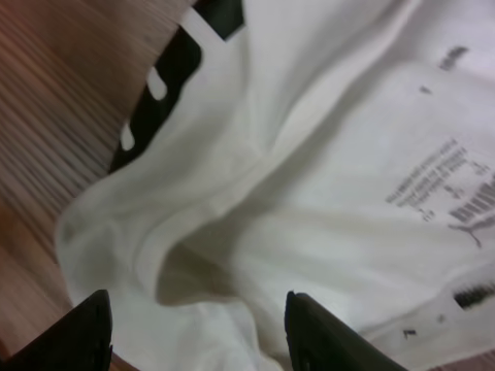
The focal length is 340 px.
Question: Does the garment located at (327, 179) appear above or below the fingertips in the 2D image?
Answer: Above

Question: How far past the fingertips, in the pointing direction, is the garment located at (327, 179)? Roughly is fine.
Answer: 41 millimeters

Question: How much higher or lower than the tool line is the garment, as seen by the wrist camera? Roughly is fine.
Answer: 22 millimeters up

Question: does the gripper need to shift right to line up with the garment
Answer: Yes

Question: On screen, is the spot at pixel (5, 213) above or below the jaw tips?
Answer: Above

